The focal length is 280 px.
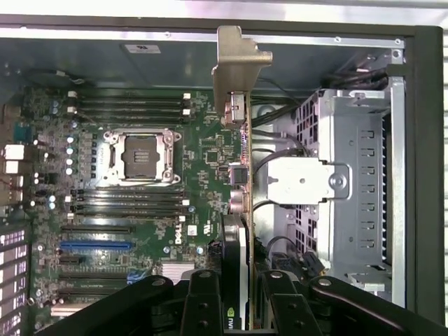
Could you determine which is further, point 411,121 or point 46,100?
point 46,100

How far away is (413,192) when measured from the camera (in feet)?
0.717

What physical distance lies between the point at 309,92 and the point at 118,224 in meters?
0.304

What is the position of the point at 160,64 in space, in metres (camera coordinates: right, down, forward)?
(-0.067, -0.113, 0.291)

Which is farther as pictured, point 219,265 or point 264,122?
point 264,122

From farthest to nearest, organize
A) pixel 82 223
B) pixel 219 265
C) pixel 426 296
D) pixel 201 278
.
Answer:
1. pixel 82 223
2. pixel 426 296
3. pixel 219 265
4. pixel 201 278

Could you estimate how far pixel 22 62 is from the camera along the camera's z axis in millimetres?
284

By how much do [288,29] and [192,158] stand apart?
197 mm

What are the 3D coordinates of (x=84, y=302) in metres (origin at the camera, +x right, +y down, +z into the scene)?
(-0.181, 0.171, 0.354)

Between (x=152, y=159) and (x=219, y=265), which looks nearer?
(x=219, y=265)

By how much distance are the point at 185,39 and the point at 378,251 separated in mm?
276

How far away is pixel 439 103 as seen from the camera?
0.221m

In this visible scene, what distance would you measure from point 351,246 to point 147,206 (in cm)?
24.6

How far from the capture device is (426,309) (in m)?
0.213

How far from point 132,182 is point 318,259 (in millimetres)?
243

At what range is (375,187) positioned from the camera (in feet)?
0.935

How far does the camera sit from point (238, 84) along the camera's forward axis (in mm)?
140

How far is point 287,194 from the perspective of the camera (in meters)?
0.284

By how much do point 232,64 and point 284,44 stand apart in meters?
0.125

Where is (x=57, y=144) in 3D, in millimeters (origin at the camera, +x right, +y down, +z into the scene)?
(-219, -35, 362)

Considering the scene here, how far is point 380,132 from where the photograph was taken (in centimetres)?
28.7

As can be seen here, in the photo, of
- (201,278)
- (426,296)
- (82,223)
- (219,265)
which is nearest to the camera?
(201,278)

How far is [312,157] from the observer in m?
0.287
